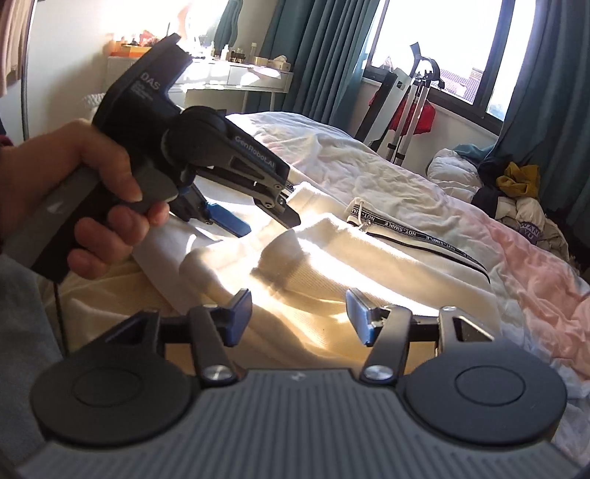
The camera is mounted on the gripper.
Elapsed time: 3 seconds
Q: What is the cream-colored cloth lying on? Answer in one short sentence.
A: It is lying on a bed.
Q: Which one is farther, camera-wise: the point at <162, 52> or the white dresser at <235, 84>?
A: The white dresser at <235, 84> is the farther one.
Q: Is the point at <102, 212> further away from the camera than the point at <401, 191>? Return a boolean.
A: False
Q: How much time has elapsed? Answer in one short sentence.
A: 3 seconds have elapsed.
Q: Which is nearer to us in this shot, the point at <370, 117> or the point at <156, 216>?
A: The point at <156, 216> is closer.
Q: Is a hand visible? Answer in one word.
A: Yes
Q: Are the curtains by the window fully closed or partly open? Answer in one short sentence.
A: The curtains are partly open.
